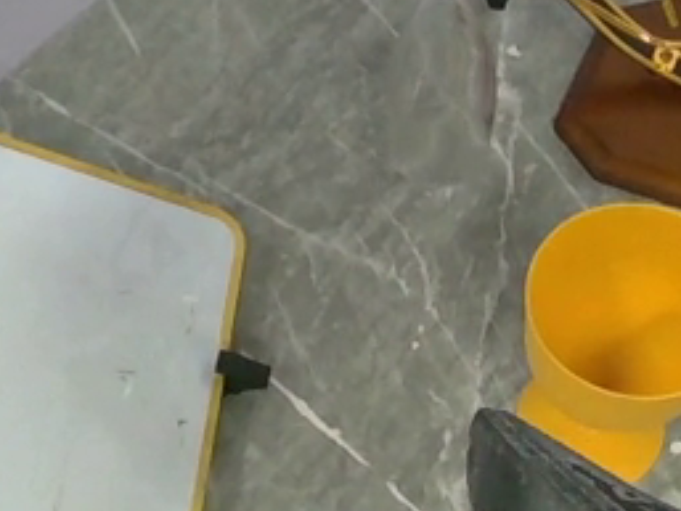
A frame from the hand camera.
The spot at pixel (412, 279) is how far from the camera? Round it.
61 cm.
The spot at pixel (271, 242) is how far from the camera? Round it.
63 cm.
The spot at pixel (457, 432) is how far from the camera? Round it.
57 cm.
The spot at pixel (472, 51) is how far from the camera? Round it.
52 cm.
The spot at pixel (626, 154) is how far from the camera? Round it.
62 cm.
